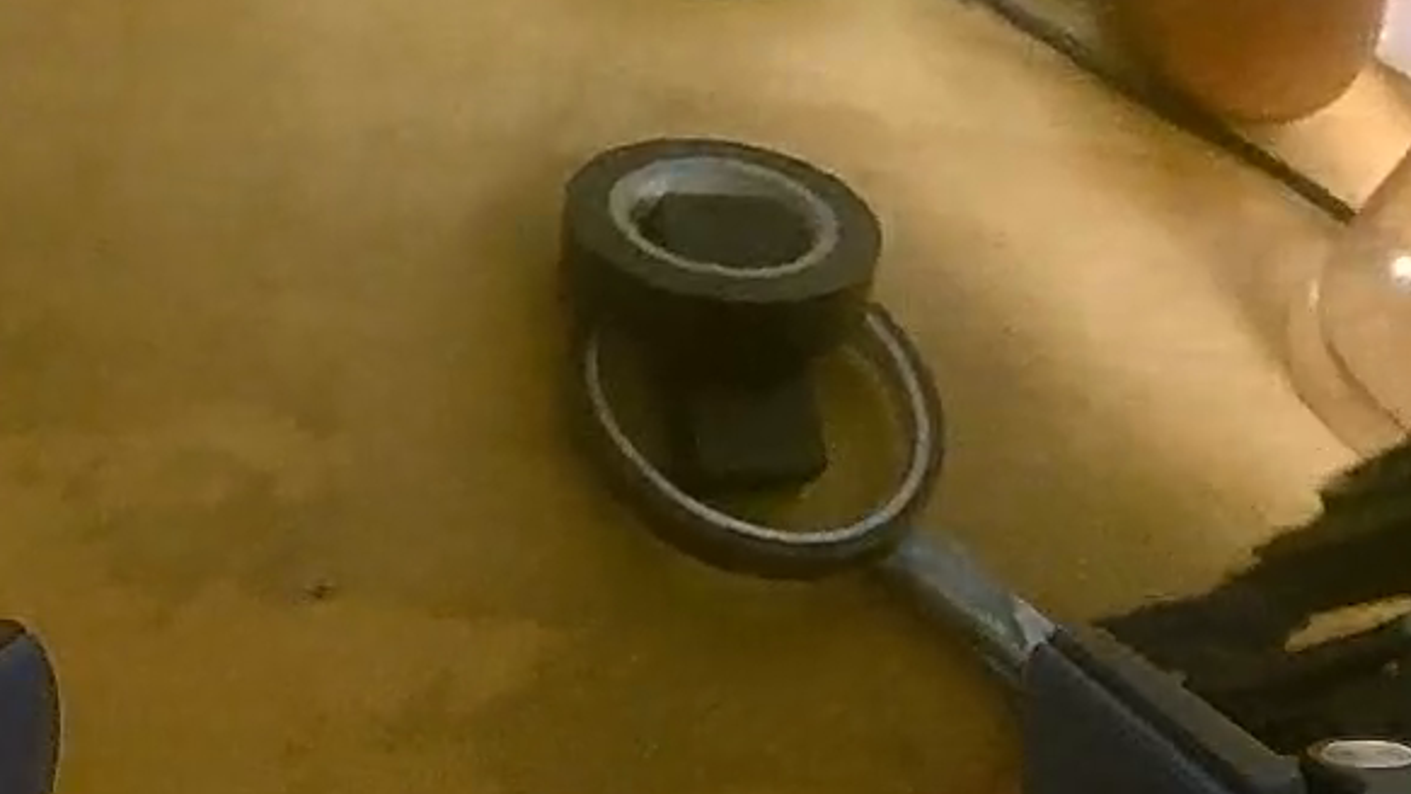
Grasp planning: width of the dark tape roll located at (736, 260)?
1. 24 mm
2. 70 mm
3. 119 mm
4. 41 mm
2.

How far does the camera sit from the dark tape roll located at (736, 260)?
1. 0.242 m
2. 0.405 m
2.

